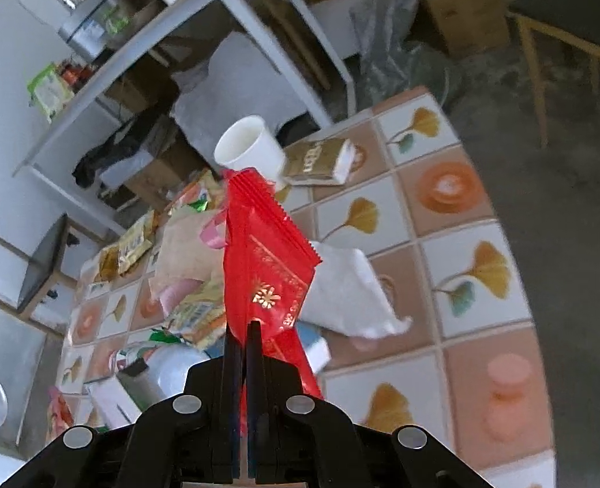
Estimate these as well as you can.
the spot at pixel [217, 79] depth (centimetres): 127
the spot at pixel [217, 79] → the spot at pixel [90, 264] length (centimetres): 94
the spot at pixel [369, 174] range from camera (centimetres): 37
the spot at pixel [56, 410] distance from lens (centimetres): 43
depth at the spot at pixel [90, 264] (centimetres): 65
